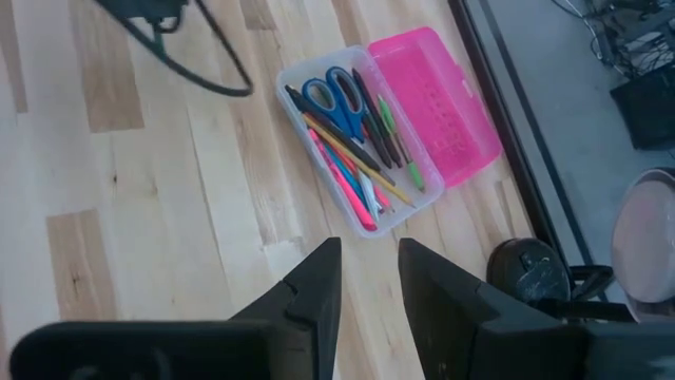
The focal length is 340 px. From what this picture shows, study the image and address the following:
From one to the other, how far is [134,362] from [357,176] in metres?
0.375

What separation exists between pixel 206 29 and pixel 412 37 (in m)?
0.281

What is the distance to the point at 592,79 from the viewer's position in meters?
2.328

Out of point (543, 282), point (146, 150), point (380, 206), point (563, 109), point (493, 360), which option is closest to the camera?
point (493, 360)

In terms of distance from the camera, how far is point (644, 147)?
2.301 m

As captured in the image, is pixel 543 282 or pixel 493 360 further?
pixel 543 282

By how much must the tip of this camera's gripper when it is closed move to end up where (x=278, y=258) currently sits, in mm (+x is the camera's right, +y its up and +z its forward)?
(-74, -52, 256)

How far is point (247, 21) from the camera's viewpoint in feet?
1.385

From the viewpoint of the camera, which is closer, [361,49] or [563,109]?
[361,49]

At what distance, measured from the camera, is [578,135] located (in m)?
2.100

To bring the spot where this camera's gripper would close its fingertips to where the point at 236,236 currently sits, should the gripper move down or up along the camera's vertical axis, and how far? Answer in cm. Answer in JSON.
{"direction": "down", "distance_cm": 2.8}

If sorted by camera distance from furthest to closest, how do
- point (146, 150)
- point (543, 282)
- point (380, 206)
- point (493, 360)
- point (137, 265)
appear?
point (543, 282) > point (380, 206) > point (146, 150) > point (137, 265) > point (493, 360)

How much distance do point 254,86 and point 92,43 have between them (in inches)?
6.51

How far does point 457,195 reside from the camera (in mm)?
481

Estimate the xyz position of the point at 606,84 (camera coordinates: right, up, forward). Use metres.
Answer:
(1.884, 0.752, 2.377)

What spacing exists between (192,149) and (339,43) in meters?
0.247

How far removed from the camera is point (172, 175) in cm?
34.4

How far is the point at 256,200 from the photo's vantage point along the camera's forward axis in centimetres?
37.1

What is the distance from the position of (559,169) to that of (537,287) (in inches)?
71.45

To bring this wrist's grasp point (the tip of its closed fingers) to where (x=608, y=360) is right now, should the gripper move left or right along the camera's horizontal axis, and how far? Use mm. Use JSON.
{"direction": "right", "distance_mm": 18}

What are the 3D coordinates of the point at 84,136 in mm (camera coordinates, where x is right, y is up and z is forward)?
(-241, 53, 323)

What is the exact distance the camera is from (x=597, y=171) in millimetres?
2080

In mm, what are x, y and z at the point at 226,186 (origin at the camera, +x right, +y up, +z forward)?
(-119, 6, 362)

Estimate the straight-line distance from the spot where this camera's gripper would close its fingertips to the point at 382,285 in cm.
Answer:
31.0

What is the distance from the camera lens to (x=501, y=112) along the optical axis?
0.538m

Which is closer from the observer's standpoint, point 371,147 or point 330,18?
point 371,147

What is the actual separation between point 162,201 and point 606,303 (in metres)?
0.500
